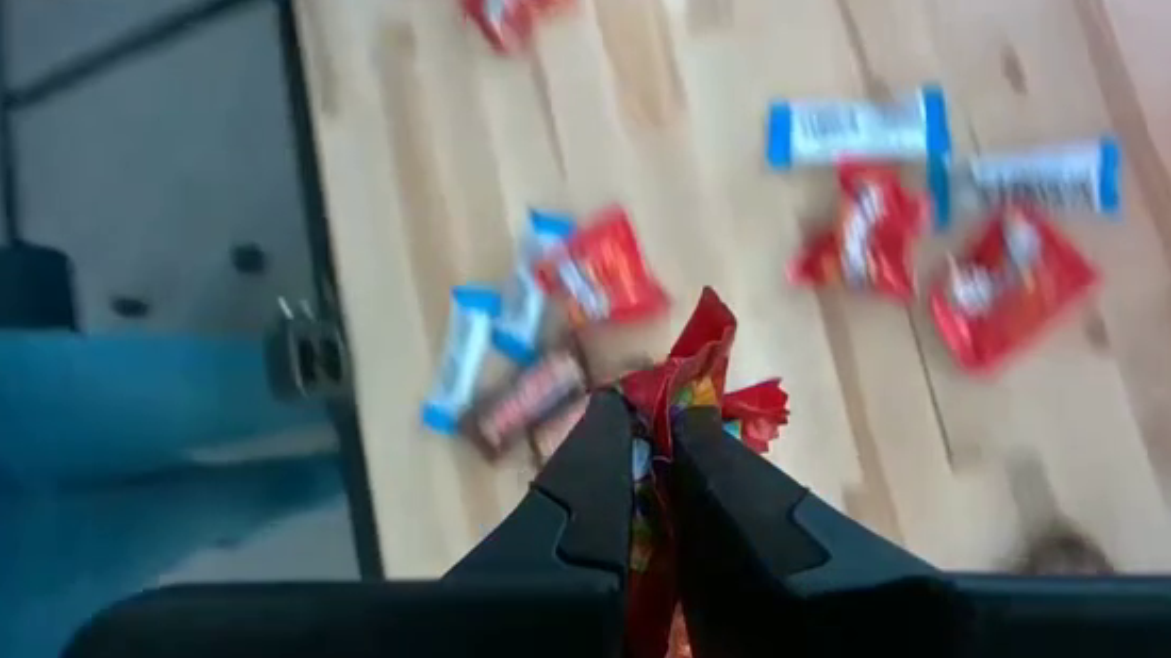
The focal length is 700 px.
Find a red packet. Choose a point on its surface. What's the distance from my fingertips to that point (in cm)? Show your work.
Where the fingertips would meet: at (666, 442), depth: about 10.9 cm
Red packet: at (1020, 275), depth: about 34.2 cm
Forward = object depth - fingertip depth = 34.2 - 10.9 = 23.3 cm
Right of the fingertips: about 19.9 cm
Down from the fingertips: about -4.3 cm
Total distance = sqrt(forward^2 + right^2 + down^2) = sqrt(23.3^2 + 19.9^2 + (-4.3)^2) = 30.9 cm
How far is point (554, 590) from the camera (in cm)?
3.5
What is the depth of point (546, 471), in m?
0.08
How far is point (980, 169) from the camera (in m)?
0.35
